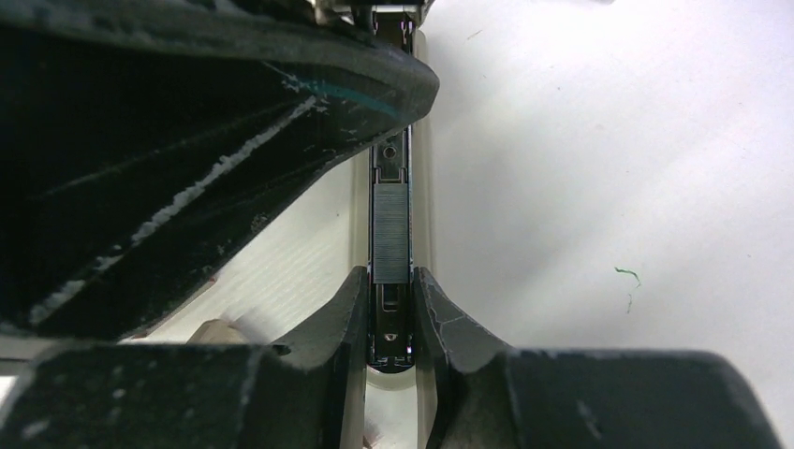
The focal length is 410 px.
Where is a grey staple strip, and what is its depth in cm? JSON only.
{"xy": [389, 194], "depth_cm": 13.6}
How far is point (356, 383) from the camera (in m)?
0.08
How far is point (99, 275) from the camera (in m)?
0.06
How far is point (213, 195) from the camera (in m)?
0.07
